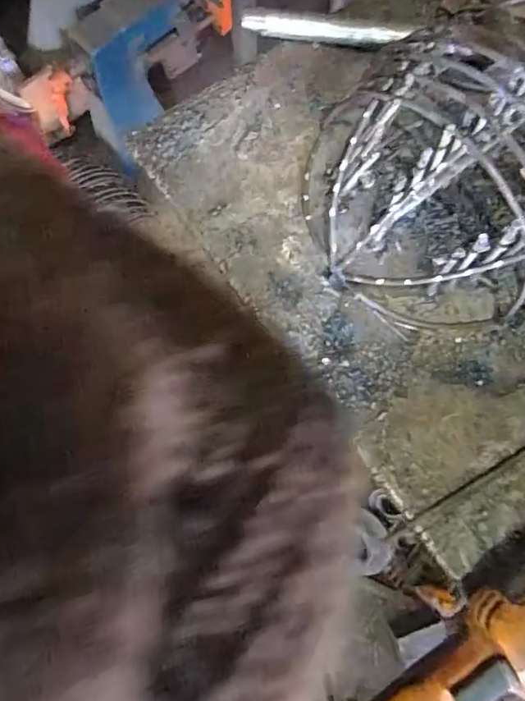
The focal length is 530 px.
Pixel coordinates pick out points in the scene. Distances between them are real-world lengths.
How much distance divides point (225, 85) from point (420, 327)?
27.5 centimetres

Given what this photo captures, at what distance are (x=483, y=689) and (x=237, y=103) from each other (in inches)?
17.71

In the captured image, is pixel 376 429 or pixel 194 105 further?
pixel 194 105

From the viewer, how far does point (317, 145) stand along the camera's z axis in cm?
43.6

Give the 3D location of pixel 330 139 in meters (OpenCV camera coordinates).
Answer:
(0.060, -0.187, 0.438)

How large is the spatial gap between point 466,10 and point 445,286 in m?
0.291

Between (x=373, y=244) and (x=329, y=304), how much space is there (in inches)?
2.53

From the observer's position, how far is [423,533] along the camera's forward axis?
0.389m

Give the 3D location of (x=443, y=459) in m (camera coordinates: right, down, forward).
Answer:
(0.133, 0.075, 0.398)

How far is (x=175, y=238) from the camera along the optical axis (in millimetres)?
419

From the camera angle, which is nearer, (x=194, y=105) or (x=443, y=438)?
(x=443, y=438)

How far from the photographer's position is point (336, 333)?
41.0 centimetres

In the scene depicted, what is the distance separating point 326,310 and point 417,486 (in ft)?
0.470

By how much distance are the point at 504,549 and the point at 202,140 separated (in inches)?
15.35

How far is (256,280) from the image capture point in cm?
41.5

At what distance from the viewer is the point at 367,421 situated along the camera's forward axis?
0.398 m

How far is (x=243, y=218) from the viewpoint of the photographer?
42.4 cm

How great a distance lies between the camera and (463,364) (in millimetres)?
412

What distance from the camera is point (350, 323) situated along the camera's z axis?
413 millimetres

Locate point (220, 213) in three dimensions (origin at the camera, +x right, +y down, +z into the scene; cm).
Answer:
(-3.4, -11.6, 42.3)

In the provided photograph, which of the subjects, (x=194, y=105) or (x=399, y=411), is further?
(x=194, y=105)
